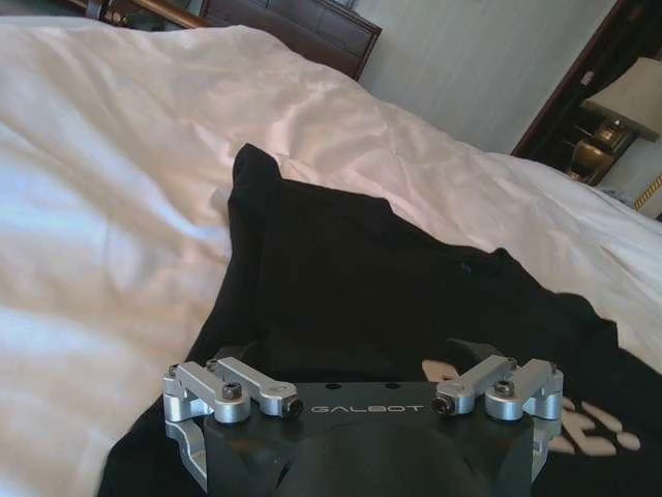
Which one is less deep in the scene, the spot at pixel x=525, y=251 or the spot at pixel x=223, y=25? The spot at pixel x=525, y=251, by the look of it.
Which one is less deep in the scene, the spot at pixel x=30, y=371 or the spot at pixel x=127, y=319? The spot at pixel x=30, y=371, by the look of it.
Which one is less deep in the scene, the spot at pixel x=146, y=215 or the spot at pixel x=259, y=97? The spot at pixel x=146, y=215, by the look of it.
